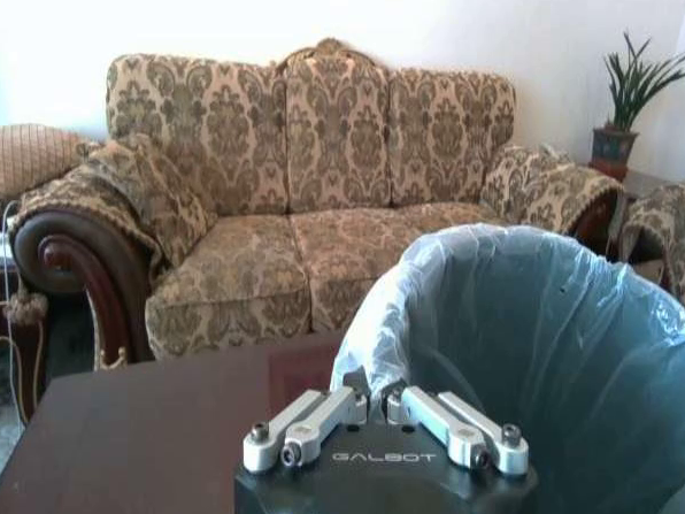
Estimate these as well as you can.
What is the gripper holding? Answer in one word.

Nothing

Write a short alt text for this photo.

Robot gripper by a lined bin, facing a patterned sofa

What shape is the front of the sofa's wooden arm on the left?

It curls round in a scroll, like a spiral.

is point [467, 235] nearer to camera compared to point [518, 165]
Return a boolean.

true

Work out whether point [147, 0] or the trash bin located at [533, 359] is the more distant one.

point [147, 0]

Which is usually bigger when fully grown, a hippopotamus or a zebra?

A hippopotamus

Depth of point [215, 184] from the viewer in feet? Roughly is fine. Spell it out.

five feet

